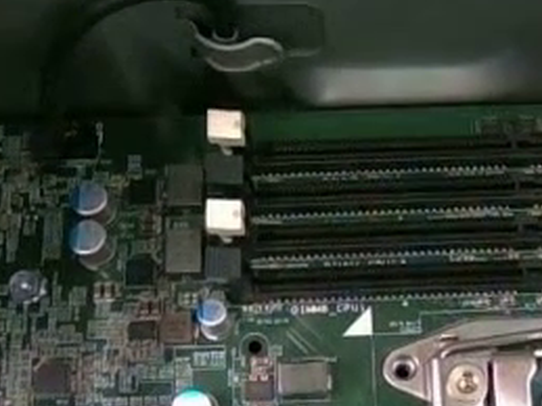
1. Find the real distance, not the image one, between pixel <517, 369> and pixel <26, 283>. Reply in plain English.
Just about 10.8 cm.
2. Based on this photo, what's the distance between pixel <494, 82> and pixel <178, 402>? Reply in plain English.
10.1 cm
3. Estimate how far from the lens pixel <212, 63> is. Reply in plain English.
Roughly 18.7 cm.
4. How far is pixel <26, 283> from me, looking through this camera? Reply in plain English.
Roughly 19.0 cm from the viewpoint.
